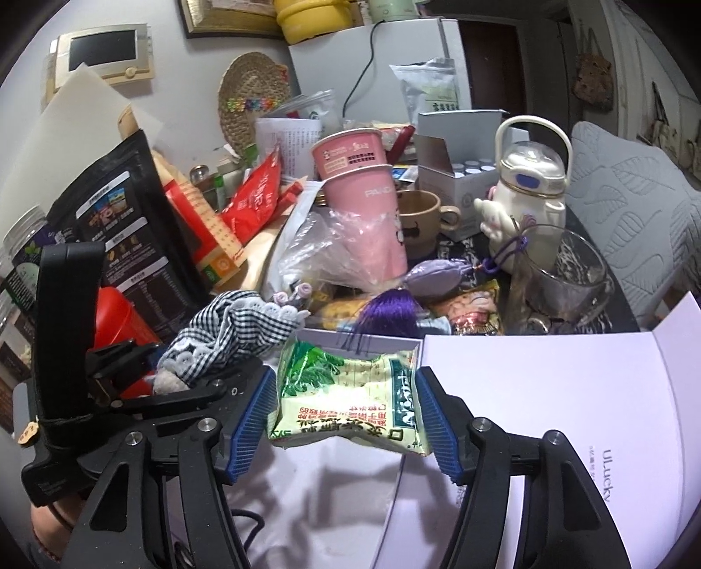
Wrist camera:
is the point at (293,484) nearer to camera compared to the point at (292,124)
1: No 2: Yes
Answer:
2: Yes
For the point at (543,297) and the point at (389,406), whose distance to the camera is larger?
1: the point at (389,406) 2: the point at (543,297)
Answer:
2: the point at (543,297)
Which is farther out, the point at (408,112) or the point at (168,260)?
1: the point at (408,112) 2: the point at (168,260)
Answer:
1: the point at (408,112)
